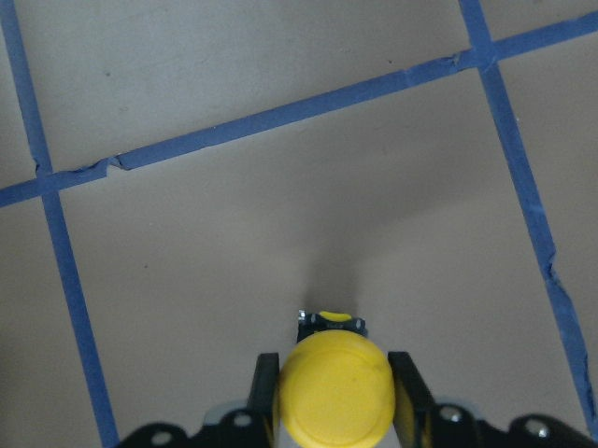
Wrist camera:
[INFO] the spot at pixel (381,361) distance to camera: 0.149 metres
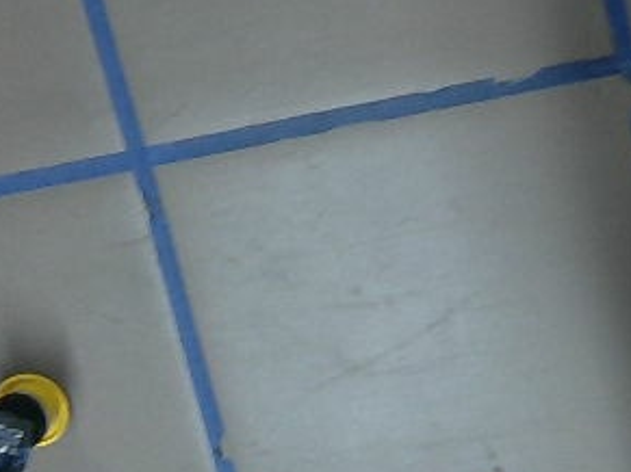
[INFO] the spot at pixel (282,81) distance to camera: 0.484 metres
